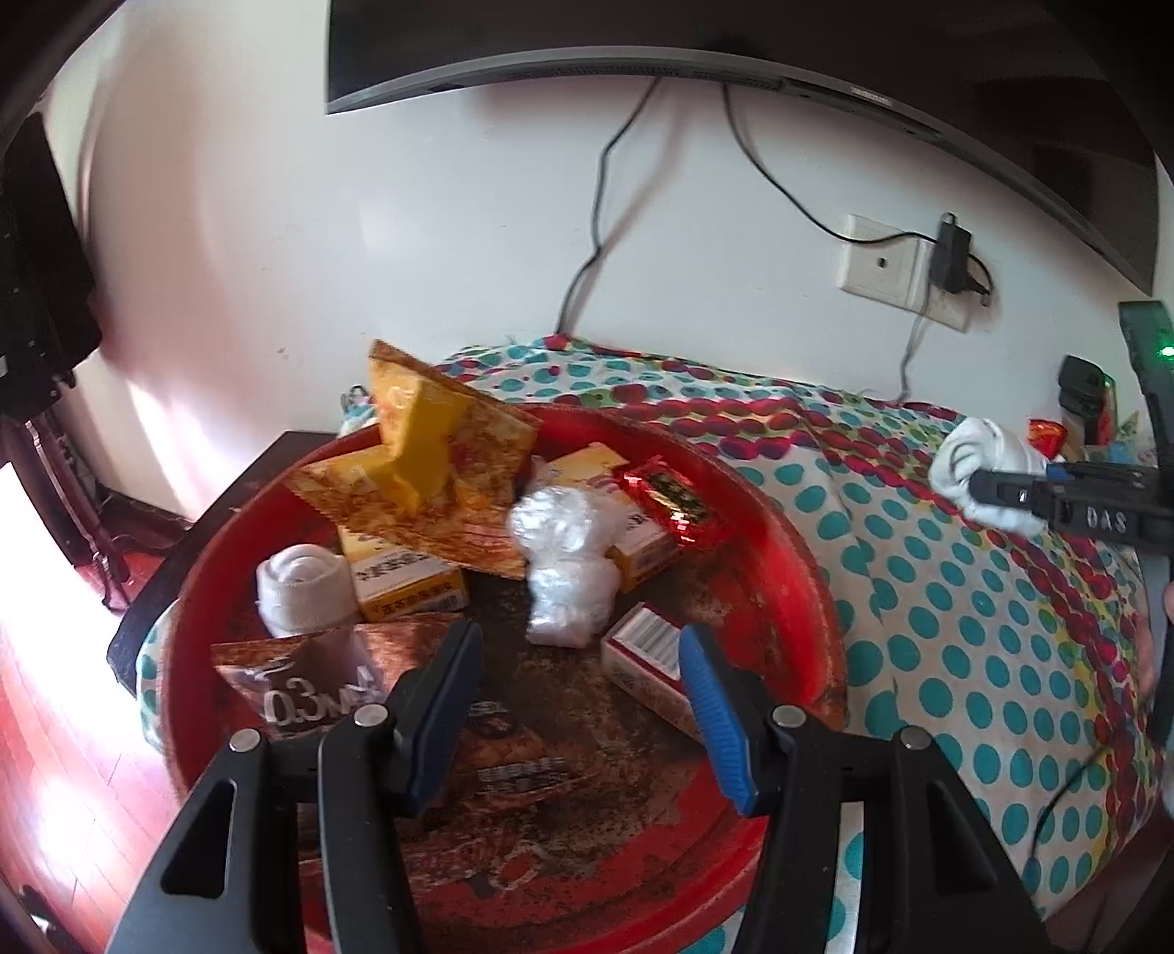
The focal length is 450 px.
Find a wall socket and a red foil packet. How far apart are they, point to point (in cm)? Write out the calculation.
Wall socket: at (890, 273), depth ≈ 33.7 cm
Red foil packet: at (654, 485), depth ≈ 22.1 cm
Offset across the image ≈ 36.6 cm
Depth offset = 33.7 - 22.1 = 11.6 cm
Total distance = √(offset across the image² + depth offset²) = √(36.6² + 11.6²) = 38.4 cm
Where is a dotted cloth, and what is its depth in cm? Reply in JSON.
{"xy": [947, 641], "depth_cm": 19.5}
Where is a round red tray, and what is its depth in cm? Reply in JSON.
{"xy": [658, 882], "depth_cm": 12.1}
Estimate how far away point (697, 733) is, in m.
0.163
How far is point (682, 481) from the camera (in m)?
0.220
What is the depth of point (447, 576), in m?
0.202
